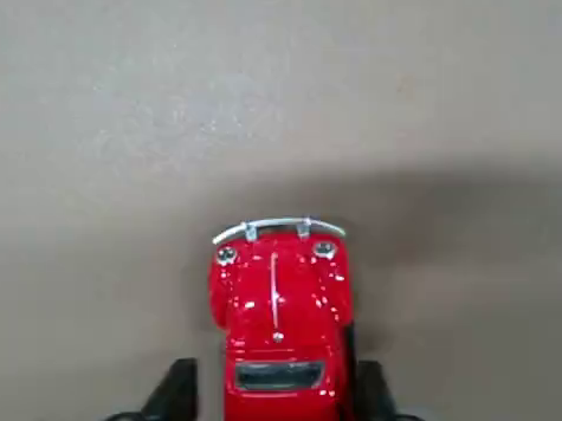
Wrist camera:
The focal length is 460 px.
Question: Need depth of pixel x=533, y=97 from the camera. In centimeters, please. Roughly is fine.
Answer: About 14cm from the camera.

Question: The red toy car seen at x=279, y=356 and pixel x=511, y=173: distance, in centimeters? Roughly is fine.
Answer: roughly 9cm

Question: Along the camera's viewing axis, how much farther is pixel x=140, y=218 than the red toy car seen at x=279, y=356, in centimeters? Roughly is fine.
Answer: Close to 3cm.

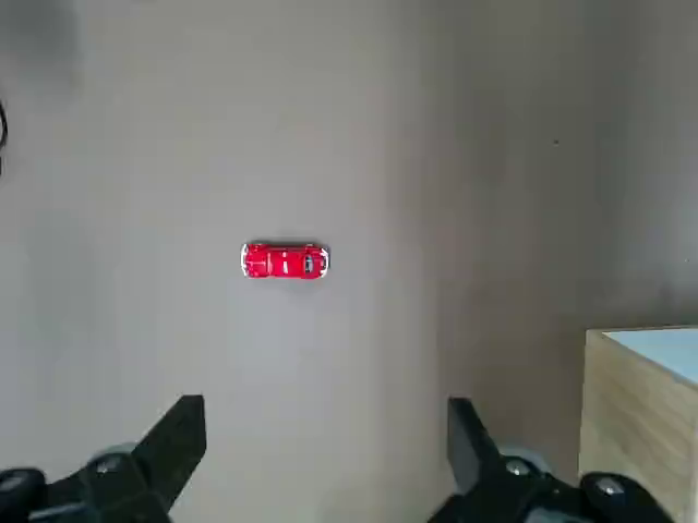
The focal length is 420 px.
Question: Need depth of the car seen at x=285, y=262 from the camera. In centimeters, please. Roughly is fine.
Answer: About 56cm from the camera.

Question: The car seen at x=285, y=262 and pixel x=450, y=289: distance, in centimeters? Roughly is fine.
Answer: roughly 23cm

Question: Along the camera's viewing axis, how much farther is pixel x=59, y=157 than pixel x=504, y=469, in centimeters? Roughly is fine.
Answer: Close to 47cm.

